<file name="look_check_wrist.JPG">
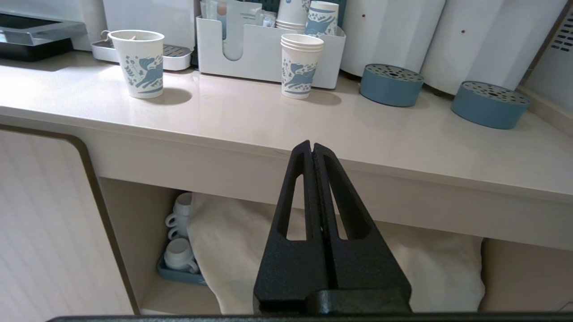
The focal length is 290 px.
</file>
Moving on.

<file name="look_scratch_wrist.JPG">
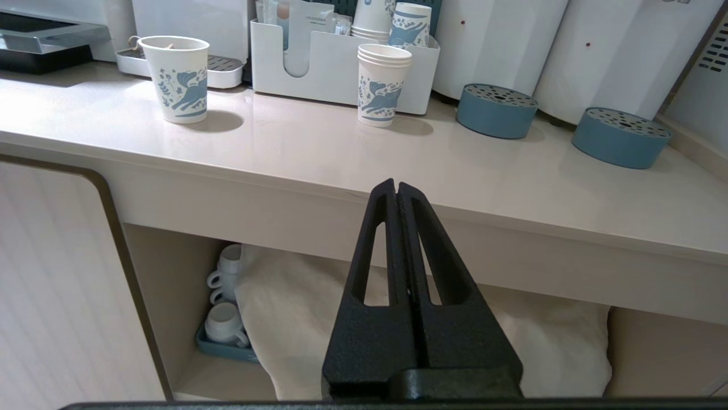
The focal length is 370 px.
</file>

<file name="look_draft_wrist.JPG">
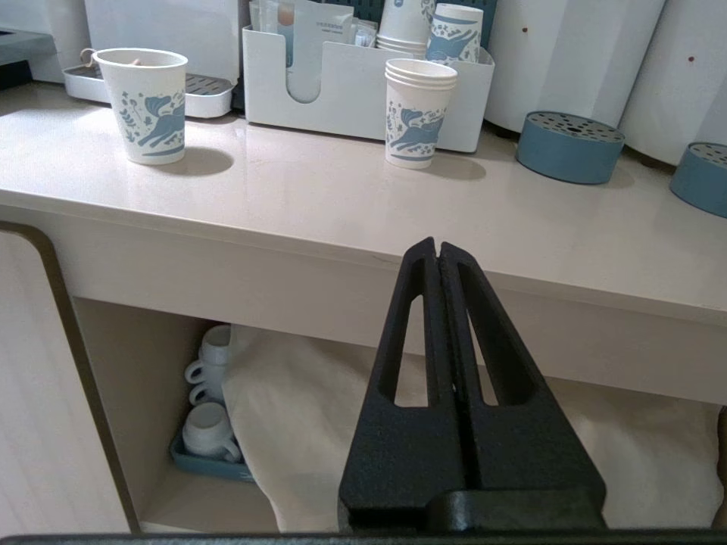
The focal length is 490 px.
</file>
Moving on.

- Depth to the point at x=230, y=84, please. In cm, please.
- 62.6 centimetres.
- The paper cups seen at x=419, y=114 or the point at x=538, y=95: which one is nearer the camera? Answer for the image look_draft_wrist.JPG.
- The paper cups seen at x=419, y=114.
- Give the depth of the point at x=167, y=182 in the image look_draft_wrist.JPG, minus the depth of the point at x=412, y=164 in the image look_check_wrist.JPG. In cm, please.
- 5.9 centimetres.
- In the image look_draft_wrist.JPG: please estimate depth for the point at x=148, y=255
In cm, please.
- 42.8 centimetres.
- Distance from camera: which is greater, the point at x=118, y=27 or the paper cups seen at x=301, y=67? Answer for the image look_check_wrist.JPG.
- The point at x=118, y=27.
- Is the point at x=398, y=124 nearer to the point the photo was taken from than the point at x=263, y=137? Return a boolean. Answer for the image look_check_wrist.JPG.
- False
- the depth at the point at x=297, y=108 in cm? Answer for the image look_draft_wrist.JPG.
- 58.3 centimetres.
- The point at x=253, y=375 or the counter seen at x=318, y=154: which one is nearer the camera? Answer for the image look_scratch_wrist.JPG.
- The counter seen at x=318, y=154.
